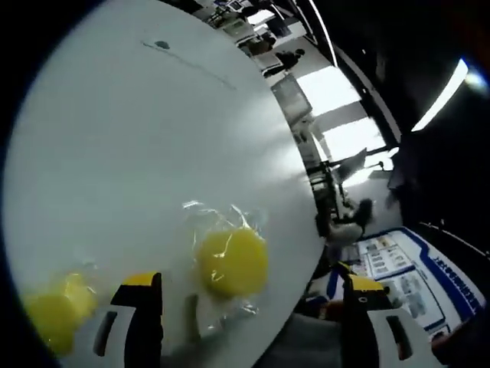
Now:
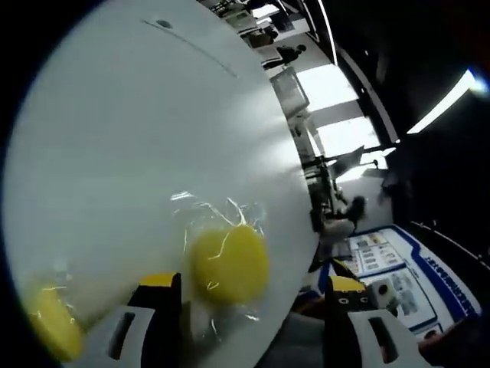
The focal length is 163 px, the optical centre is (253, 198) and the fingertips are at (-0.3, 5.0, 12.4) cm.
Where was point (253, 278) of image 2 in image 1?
[252, 273]
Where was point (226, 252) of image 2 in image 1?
[229, 251]
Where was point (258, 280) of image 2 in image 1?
[257, 275]
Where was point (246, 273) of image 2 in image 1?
[246, 268]
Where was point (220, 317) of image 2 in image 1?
[224, 311]
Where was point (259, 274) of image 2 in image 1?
[258, 270]
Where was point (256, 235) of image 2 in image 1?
[257, 236]
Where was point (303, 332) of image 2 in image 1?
[309, 331]
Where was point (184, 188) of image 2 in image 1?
[190, 195]
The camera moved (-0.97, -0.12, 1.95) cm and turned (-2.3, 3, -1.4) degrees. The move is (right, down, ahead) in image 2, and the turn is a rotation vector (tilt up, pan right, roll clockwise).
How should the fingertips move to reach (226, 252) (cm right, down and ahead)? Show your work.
In image 1: (229, 251)
Lens distortion: small
Without the rotation = (229, 251) rotated by (2.3, -3, 1.4) degrees = (219, 244)
Disparity in y = 244 - 252 = -8 px, too small to triangulate
Depth ≈ 12.5 cm
Right of the camera ≈ -2.2 cm
Down from the camera ≈ 4.4 cm
From the fingertips = (right, down, depth) - fingertips = (-2.2, 4.4, 12.5) - (-0.3, 5.0, 12.4) = (-1.9, -0.6, 0.1) cm
Would closing now pinch that exact spot? yes
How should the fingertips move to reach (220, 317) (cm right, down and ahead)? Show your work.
In image 1: (224, 311)
Lens distortion: too large to triangulate
Depth ≈ 13.8 cm
Right of the camera ≈ -3.5 cm
Down from the camera ≈ 12.7 cm
From the fingertips = (right, down, depth) - fingertips = (-3.5, 12.7, 13.8) - (-0.3, 5.0, 12.4) = (-3.2, 7.7, 1.4) cm
Would closing now pinch that exact spot? no
